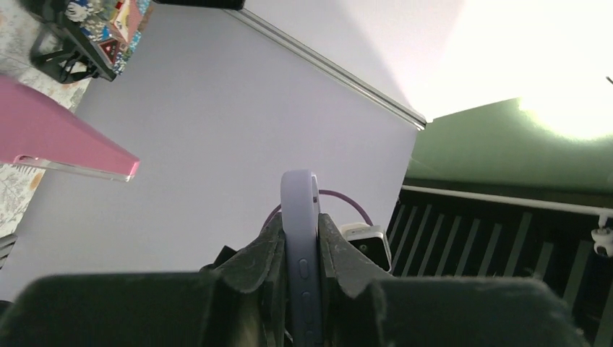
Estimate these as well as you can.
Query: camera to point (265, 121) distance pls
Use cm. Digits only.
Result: 89.7
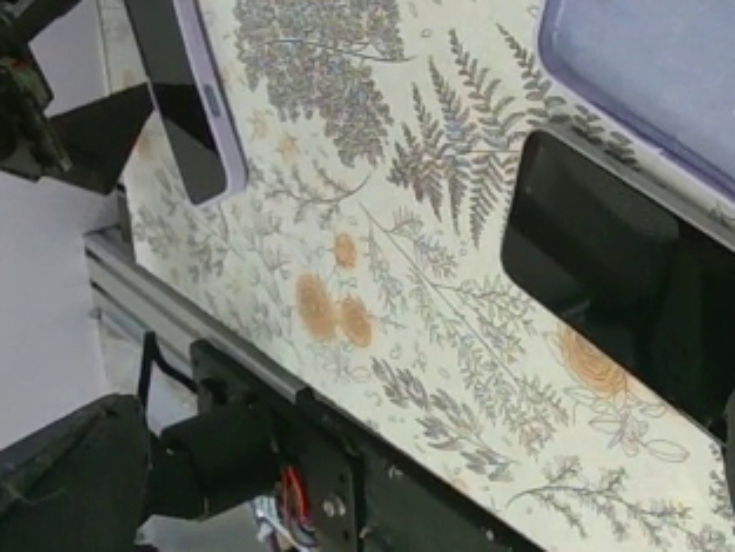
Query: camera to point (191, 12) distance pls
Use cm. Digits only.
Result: 58.9
